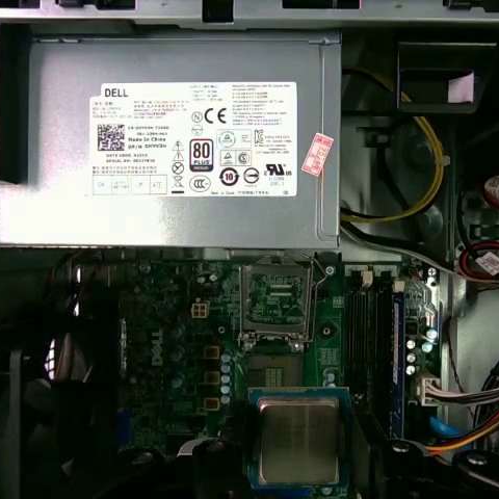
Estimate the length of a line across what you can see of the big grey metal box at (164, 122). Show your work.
Actual size ≈ 7.8 cm
Edges: (163, 244), (166, 36)
Size in pixels = √((166 - 163)² + (244 - 36)²) = 208 px
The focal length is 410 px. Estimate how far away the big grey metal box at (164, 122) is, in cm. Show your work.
Depth = focal length × actual size / size in pixels = 410 × 7.8 / 208 = 15.4 cm
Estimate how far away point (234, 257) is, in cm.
29.9
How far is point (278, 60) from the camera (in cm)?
15.1
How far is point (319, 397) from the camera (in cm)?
15.3
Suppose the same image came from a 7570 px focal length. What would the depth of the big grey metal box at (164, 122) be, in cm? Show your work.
Depth = focal length × actual size / size in pixels = 7570 × 7.8 / 208 = 283.9 cm
